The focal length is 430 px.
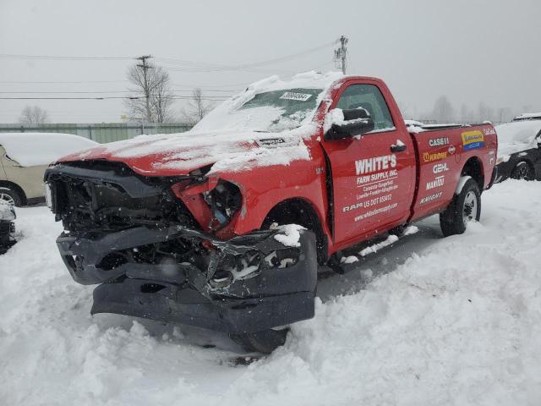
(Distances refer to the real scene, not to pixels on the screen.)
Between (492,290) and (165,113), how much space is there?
47.4m

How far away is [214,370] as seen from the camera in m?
2.78

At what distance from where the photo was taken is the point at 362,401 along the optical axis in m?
2.31

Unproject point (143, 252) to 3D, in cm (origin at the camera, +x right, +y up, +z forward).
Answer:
(-82, -32, 277)

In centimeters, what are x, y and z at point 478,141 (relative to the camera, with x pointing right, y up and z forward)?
(268, 79, 552)

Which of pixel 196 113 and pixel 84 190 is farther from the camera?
pixel 196 113

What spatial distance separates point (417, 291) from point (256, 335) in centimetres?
148

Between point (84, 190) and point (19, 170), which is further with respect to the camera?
point (19, 170)

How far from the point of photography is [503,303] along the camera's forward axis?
314 cm

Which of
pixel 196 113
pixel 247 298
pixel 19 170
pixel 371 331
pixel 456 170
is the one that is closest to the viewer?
pixel 247 298

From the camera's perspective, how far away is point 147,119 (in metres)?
43.4

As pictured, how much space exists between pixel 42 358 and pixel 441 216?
15.0ft

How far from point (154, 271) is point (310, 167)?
4.22 ft

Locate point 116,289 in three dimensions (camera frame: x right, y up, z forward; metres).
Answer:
(-1.03, -0.58, 2.86)

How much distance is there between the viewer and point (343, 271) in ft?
11.5

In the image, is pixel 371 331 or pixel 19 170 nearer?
pixel 371 331

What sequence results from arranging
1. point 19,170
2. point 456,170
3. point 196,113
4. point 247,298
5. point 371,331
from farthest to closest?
point 196,113 > point 19,170 > point 456,170 > point 371,331 > point 247,298

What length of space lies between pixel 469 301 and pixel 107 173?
8.77 feet

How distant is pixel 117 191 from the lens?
9.02 feet

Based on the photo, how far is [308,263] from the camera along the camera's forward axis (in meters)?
2.69

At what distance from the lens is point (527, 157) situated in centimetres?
978

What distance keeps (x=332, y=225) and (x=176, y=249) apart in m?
1.24

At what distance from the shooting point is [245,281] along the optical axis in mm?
2475
